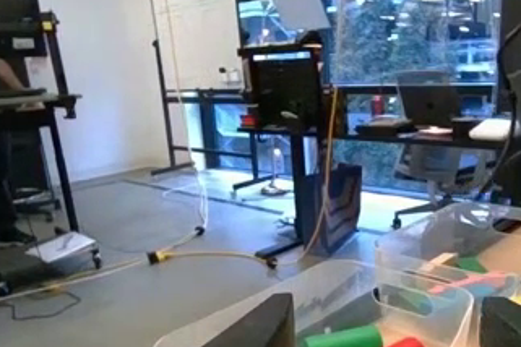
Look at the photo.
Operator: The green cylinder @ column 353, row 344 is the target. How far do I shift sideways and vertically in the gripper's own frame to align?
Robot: It's 0.9 cm right and 16.8 cm down in the gripper's frame.
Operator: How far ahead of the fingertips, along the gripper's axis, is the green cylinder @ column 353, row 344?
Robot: Around 25.9 cm forward.
